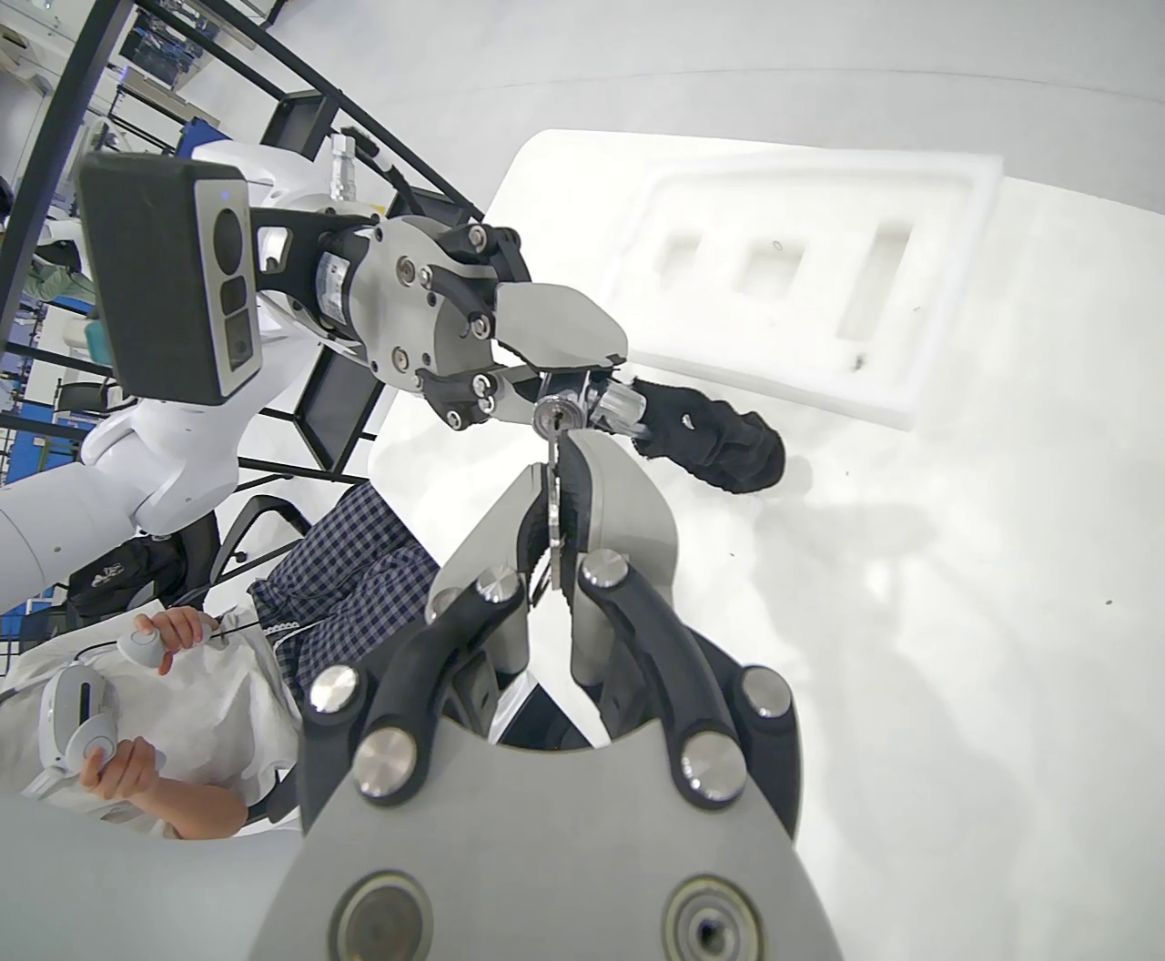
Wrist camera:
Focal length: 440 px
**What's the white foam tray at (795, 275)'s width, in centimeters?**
21.5 centimeters.

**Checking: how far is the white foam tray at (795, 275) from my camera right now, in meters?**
0.357 meters.

